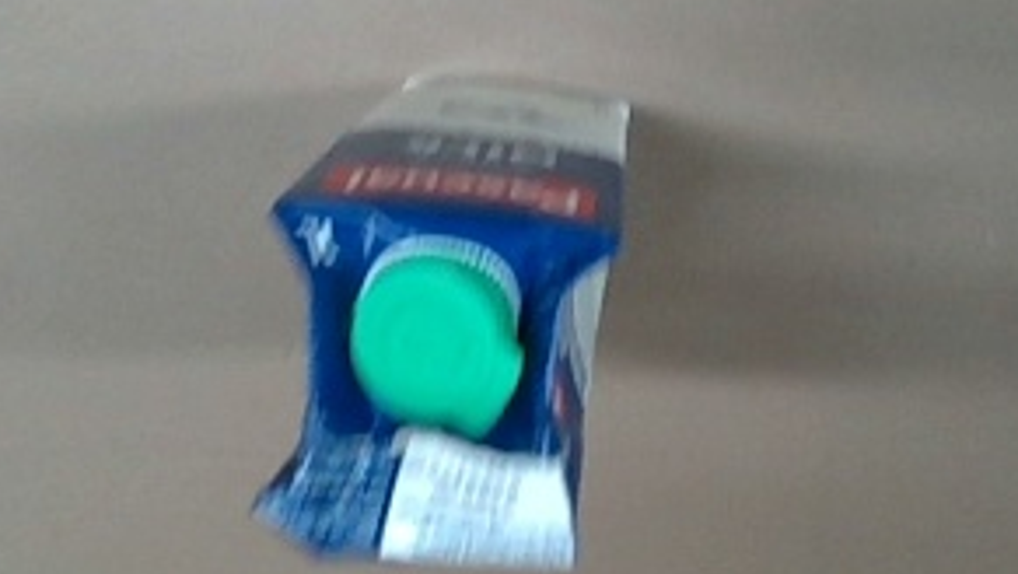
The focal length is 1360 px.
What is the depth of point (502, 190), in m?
0.29
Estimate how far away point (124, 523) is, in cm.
49.8
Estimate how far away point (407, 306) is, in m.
0.26
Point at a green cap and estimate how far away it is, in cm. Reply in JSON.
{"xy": [439, 358], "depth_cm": 26.3}
